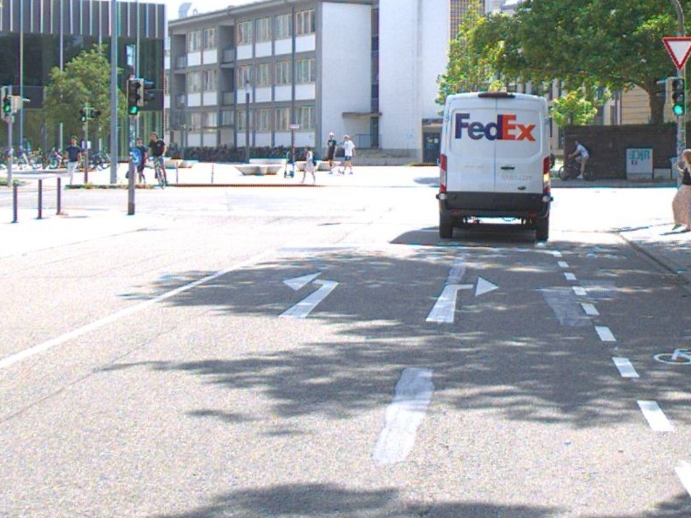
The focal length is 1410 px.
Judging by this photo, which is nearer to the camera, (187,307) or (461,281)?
(187,307)

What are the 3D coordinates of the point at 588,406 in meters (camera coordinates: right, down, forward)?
(1.51, 0.87, 8.76)

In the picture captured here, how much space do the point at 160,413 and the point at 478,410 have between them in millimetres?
1898

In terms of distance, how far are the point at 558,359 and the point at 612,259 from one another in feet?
35.2

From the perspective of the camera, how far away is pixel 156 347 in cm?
1116

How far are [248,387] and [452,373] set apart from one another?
1.55 m

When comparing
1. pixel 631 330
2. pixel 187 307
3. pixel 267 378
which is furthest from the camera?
pixel 187 307

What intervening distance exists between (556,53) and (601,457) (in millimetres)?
57978

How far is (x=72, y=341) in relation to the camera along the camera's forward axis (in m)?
11.6

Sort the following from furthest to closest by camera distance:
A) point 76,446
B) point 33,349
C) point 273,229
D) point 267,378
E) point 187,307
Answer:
point 273,229
point 187,307
point 33,349
point 267,378
point 76,446

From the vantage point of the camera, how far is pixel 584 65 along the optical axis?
2392 inches

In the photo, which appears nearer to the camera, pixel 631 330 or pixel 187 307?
pixel 631 330

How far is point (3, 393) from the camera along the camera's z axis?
910 cm

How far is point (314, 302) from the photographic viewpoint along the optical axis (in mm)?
14453

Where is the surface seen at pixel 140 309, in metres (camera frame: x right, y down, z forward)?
(-1.98, 0.46, 13.94)

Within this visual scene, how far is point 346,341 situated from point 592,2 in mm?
52078

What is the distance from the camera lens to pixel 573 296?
15.6 metres

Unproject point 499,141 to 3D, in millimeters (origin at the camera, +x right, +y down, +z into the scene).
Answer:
(2694, -1958, 24482)

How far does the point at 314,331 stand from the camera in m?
12.2

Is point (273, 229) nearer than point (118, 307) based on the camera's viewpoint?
No

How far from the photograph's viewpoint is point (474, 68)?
79064mm

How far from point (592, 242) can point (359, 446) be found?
722 inches

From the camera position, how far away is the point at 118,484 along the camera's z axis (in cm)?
657
